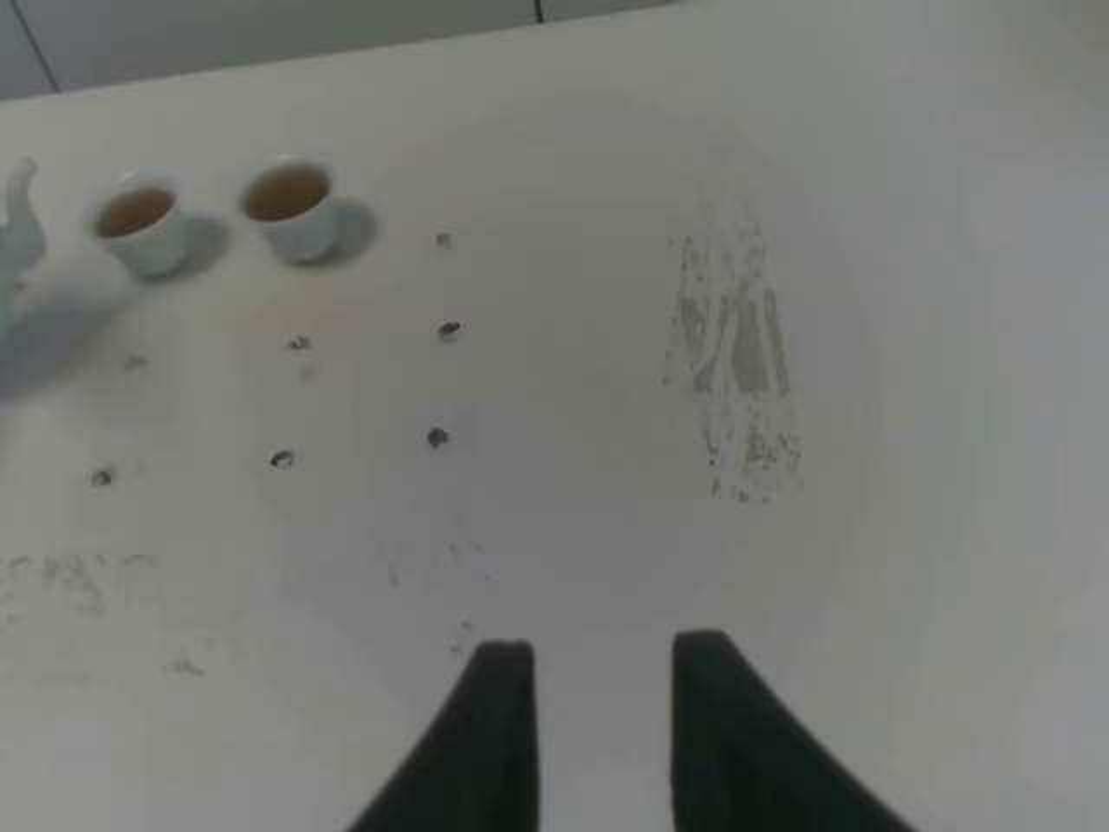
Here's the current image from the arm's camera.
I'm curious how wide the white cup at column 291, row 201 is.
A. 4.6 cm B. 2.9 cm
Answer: A
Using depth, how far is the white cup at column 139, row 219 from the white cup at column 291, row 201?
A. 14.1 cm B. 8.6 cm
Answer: B
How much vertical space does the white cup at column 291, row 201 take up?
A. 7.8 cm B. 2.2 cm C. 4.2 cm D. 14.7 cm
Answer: C
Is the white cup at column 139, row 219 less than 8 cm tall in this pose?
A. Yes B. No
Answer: A
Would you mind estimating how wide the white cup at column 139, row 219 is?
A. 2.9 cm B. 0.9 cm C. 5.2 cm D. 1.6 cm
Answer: C
